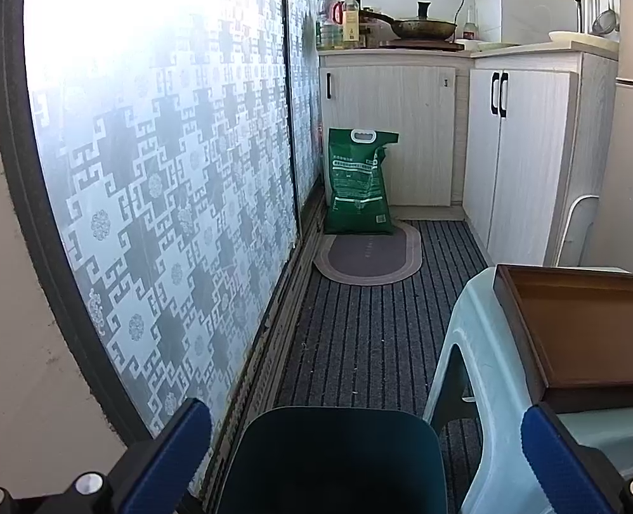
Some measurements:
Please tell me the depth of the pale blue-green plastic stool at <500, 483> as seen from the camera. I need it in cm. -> The pale blue-green plastic stool at <500, 483> is at a depth of 23.5 cm.
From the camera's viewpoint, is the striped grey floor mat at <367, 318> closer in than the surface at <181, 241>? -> No
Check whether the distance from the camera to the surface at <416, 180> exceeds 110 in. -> No
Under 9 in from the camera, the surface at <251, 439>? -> No
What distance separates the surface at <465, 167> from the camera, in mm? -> From the viewpoint of this photo, the surface at <465, 167> is 1502 mm away.
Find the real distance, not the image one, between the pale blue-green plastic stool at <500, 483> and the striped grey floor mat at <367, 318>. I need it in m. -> The pale blue-green plastic stool at <500, 483> and the striped grey floor mat at <367, 318> sit about 0.818 m from each other.
